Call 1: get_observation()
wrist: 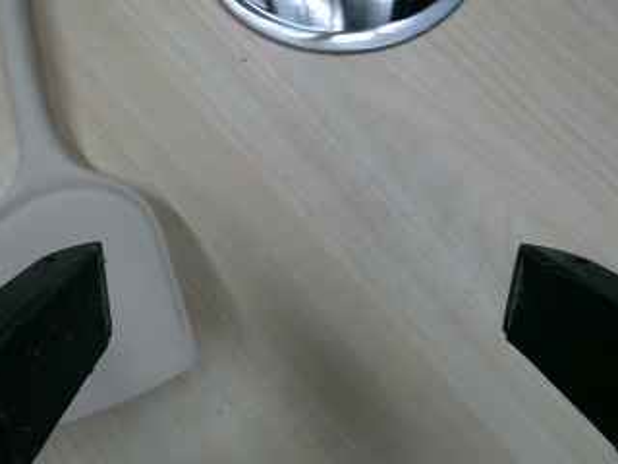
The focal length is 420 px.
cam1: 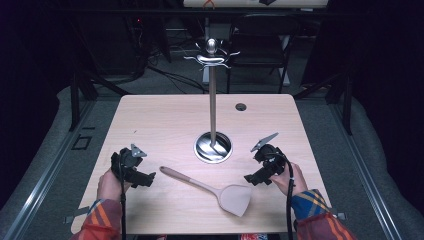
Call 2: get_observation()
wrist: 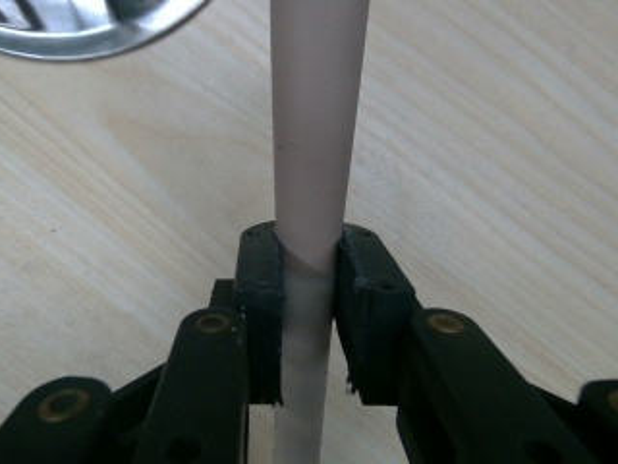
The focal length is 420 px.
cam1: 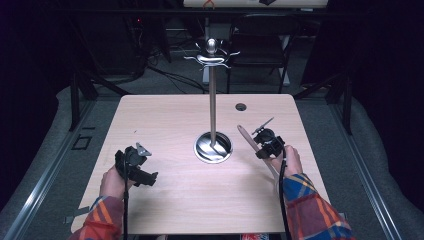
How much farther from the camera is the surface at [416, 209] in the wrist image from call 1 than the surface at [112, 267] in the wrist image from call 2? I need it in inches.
1.6 in.

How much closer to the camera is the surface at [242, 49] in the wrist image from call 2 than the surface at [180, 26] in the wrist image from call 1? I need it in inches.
1.4 in.

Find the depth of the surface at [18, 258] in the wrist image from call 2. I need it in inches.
5.6 in.

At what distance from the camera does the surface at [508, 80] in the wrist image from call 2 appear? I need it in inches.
7.0 in.

